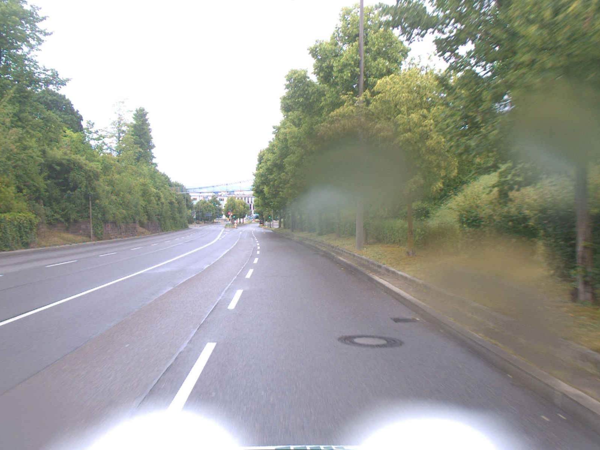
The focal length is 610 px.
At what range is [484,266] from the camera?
13277 mm

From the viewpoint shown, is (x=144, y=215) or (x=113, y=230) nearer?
(x=113, y=230)

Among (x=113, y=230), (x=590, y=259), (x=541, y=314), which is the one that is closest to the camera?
(x=541, y=314)

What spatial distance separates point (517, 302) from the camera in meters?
8.78

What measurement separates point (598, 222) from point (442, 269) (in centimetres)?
566

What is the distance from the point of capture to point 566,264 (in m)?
9.74

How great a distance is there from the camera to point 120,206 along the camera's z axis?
46218 millimetres

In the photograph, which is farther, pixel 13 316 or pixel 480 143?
pixel 13 316

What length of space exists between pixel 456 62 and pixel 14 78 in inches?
1177

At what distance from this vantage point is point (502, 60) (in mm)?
7891

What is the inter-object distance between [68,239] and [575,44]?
1292 inches

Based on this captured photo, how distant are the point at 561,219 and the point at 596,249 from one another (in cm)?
92

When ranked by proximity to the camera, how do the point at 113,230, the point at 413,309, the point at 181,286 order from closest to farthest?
the point at 413,309, the point at 181,286, the point at 113,230

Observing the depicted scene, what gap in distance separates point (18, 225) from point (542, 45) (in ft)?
81.7

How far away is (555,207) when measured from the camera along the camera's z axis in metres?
9.91

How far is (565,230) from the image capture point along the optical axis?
9.80 meters

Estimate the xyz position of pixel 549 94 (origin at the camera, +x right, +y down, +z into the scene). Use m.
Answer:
(2.49, -1.24, 6.08)

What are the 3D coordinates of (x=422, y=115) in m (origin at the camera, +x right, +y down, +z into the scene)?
(3.26, -2.79, 16.25)

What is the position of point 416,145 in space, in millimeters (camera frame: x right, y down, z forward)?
(3092, -2014, 16069)

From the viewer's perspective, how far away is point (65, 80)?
32.5 m

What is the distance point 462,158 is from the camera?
8.85m

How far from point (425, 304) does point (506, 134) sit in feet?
13.4

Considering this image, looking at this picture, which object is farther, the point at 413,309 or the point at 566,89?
the point at 413,309
